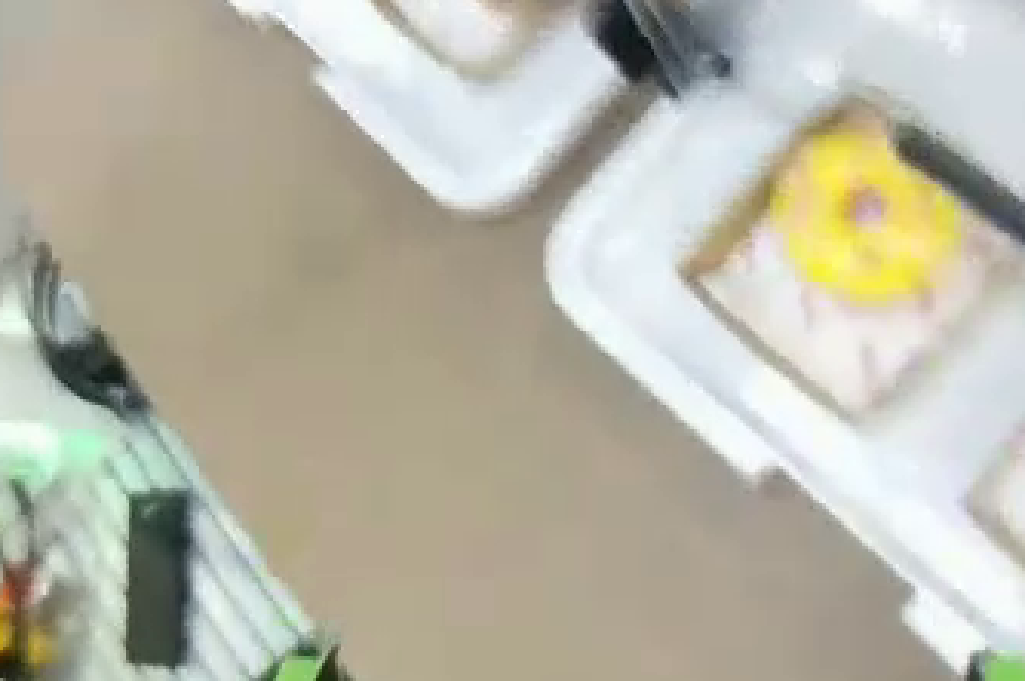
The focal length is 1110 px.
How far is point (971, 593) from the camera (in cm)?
50.7
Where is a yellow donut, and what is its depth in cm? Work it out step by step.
Location: (870, 228)
Endpoints: (795, 157), (930, 286)
Size in the image = √((930 - 795)² + (286 - 157)²) = 187 px
Actual size ≈ 9.5 cm
Distance = focal length × actual size / size in the image = 1110 × 9.5 / 187 = 56.4 cm
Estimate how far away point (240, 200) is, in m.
0.74
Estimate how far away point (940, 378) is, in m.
0.53
